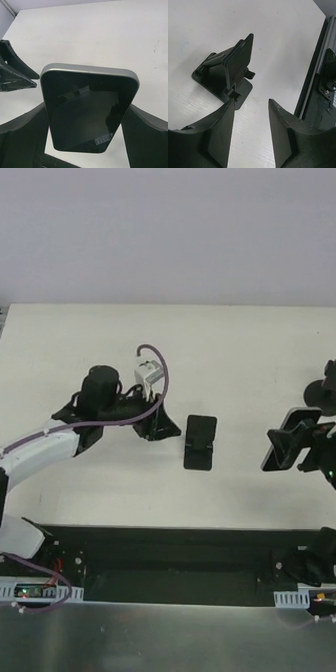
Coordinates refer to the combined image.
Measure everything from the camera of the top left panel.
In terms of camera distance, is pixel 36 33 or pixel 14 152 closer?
pixel 14 152

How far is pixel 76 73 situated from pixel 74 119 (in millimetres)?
56

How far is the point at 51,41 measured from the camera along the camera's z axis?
0.64 m

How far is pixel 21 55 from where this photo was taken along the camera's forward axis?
2.179 ft

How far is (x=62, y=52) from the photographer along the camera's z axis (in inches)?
23.21

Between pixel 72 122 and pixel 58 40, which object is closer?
pixel 72 122

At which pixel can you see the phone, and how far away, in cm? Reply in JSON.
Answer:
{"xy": [86, 105], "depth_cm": 11.4}

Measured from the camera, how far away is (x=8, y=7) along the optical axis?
872 millimetres

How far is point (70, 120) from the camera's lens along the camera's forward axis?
0.13 meters

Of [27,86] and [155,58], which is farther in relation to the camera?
[155,58]

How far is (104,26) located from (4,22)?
0.68 metres

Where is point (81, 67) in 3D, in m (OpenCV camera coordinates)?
(-0.002, -0.011, 0.092)

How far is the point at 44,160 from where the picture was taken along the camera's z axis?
0.41 m

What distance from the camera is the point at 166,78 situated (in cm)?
41.3

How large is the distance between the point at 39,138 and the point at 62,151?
8.2 centimetres

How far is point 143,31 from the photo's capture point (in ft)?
1.69

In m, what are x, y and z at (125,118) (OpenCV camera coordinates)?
(0.037, 0.031, 0.121)

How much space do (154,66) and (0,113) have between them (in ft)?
1.97
